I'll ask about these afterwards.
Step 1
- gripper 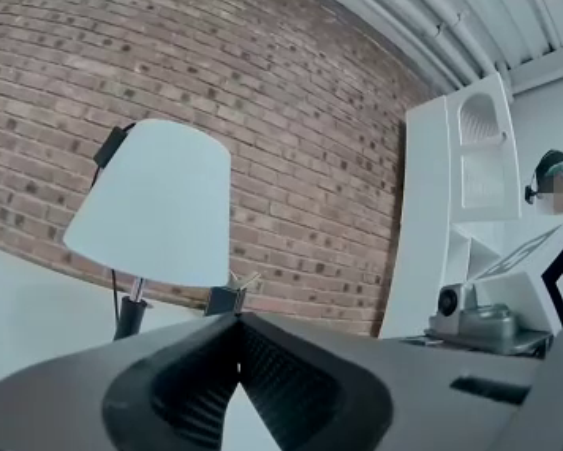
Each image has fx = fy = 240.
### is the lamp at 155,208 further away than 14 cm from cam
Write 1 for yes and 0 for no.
1

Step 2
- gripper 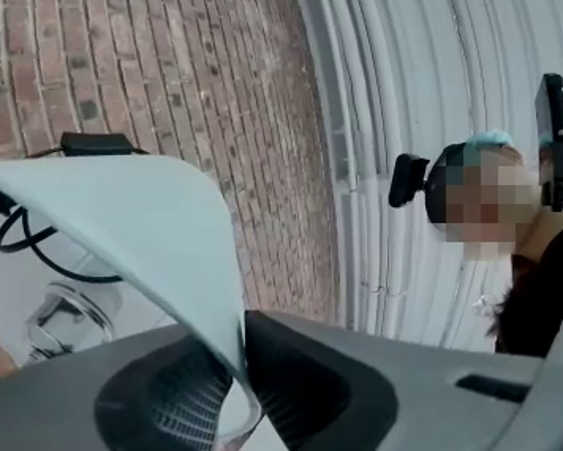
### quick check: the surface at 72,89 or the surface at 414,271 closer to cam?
The surface at 72,89

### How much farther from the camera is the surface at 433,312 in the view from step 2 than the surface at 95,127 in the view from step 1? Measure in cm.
150.5 cm

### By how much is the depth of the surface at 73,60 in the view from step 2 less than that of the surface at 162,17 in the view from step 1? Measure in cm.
37.0 cm

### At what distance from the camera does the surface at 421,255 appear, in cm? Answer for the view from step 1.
103.6 cm

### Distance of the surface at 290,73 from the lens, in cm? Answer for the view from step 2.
106.8 cm

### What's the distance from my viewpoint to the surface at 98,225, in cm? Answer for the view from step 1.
18.7 cm

